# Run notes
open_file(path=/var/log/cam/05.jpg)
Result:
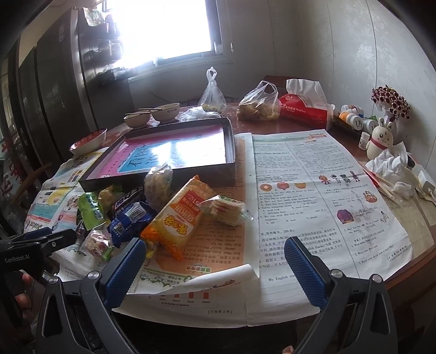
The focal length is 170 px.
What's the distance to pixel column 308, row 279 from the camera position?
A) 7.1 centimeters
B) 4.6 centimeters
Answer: A)
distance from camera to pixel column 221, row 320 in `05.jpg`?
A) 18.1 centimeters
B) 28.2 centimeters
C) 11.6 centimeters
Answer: C)
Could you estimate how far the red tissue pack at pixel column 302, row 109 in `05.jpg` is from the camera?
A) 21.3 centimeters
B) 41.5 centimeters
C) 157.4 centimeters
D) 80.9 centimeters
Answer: B)
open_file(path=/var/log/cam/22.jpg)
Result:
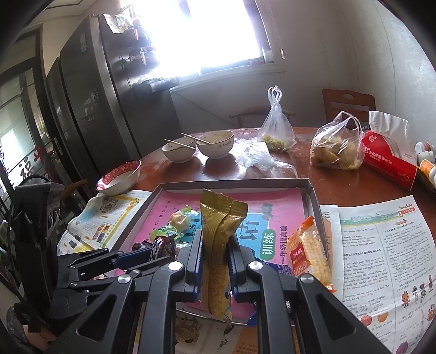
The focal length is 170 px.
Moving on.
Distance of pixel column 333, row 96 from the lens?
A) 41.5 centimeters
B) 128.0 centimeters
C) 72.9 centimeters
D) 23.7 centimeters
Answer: C)
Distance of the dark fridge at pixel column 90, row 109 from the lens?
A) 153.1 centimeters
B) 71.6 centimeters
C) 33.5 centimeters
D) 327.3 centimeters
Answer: B)
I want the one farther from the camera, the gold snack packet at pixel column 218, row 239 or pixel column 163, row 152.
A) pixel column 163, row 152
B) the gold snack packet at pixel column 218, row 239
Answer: A)
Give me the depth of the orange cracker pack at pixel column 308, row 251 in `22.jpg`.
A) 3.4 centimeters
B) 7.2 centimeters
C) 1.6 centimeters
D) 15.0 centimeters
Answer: D)
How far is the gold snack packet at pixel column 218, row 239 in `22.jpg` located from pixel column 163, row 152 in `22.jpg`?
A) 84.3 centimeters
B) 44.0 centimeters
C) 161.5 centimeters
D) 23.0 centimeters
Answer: B)
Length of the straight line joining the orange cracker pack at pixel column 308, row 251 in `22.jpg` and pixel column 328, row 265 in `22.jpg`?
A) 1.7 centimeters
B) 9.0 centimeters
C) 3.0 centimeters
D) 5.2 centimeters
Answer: C)
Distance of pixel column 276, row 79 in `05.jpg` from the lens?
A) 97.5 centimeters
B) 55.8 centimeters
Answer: A)
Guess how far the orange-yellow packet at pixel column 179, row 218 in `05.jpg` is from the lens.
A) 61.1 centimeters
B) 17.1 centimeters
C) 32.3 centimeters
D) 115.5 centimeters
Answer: B)
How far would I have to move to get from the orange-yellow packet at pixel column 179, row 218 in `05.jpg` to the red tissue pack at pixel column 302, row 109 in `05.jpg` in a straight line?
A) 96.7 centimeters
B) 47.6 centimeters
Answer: B)
